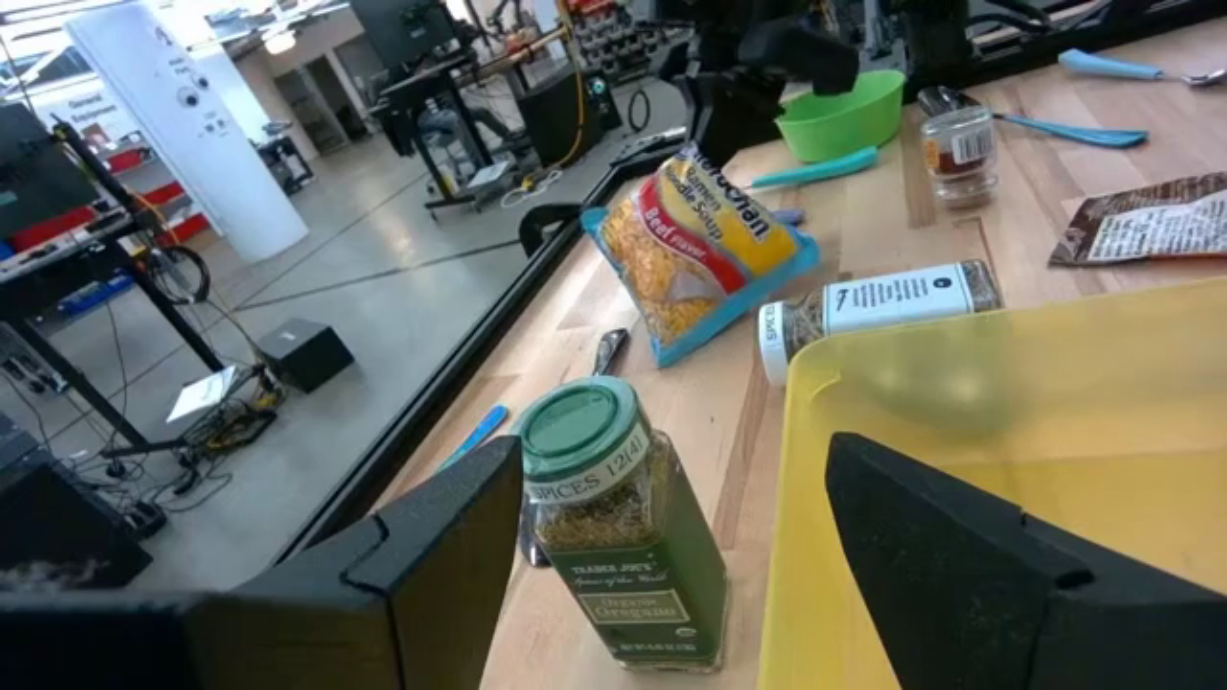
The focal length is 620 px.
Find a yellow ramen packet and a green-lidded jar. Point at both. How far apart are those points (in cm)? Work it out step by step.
Yellow ramen packet: at (700, 252), depth ≈ 40.2 cm
Green-lidded jar: at (624, 533), depth ≈ 19.3 cm
Difference in the image plane ≈ 13.1 cm
Depth difference = 40.2 - 19.3 = 20.9 cm
Straight-line distance = sqrt(difference in the image plane^2 + depth difference^2) = sqrt(13.1^2 + 20.9^2) = 24.7 cm
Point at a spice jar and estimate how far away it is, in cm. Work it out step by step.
Location: (944, 290)
Edge pixels: (759, 349), (987, 269)
Apparent size = sqrt((987 - 759)^2 + (349 - 269)^2) = 242 px
Real size ≈ 11.1 cm
Depth = focal length * real size / apparent size = 620 * 11.1 / 242 = 28.4 cm
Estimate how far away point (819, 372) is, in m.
0.240
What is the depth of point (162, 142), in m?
4.534
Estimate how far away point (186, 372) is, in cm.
351.5
